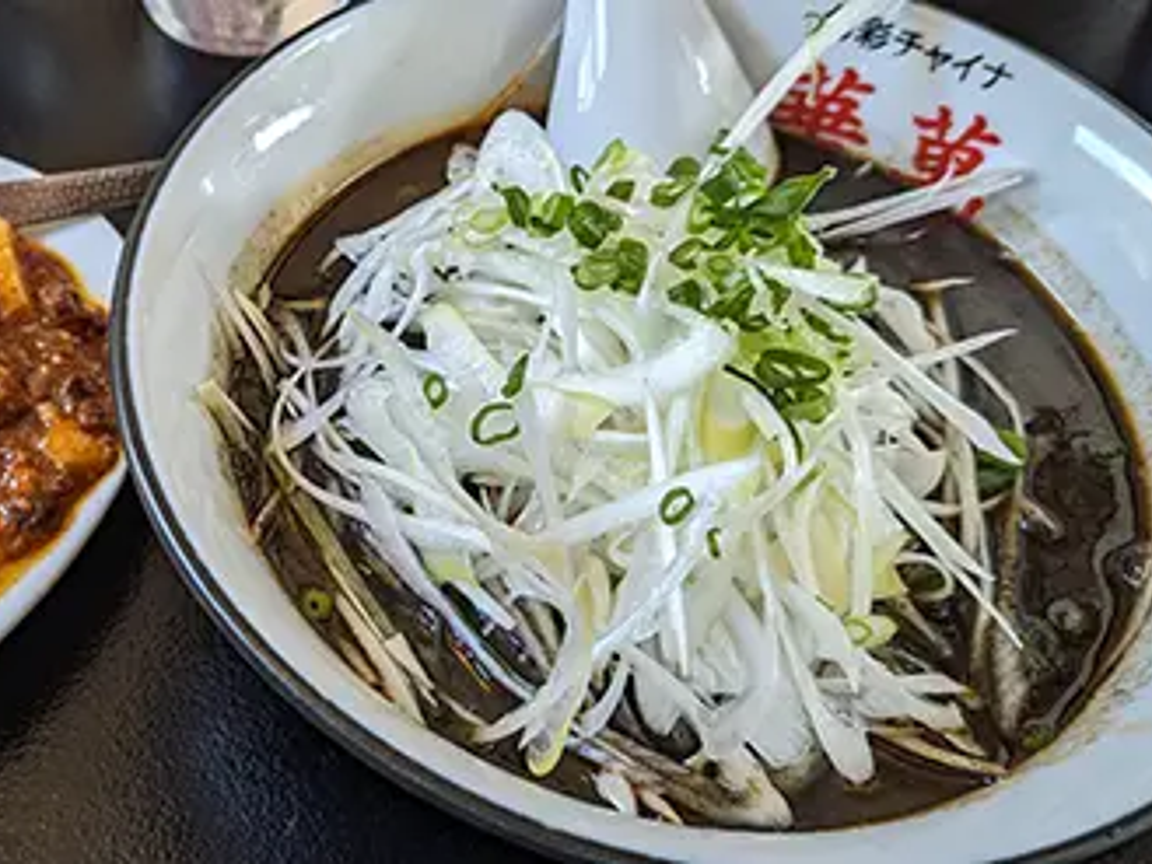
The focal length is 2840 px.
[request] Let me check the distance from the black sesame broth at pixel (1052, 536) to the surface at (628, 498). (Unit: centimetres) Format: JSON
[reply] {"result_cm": 8.7}
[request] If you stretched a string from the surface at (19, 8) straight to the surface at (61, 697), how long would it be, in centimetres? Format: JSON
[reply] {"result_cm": 23.4}
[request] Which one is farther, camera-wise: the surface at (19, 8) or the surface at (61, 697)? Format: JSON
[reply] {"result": "surface at (19, 8)"}
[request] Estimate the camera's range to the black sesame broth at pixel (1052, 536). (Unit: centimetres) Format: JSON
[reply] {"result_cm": 53.7}
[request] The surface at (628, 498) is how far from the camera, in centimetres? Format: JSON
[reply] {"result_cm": 51.4}
